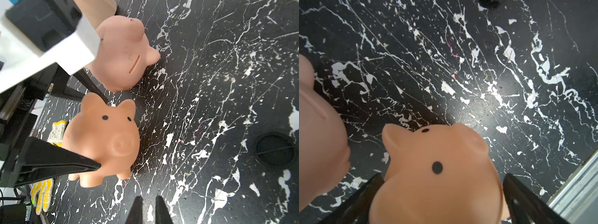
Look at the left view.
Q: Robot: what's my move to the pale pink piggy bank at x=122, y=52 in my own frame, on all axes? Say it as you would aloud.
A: left by four centimetres, then up by seven centimetres, then forward by eighteen centimetres
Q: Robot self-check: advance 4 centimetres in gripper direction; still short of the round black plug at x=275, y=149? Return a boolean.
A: true
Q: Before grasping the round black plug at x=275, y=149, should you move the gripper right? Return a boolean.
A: true
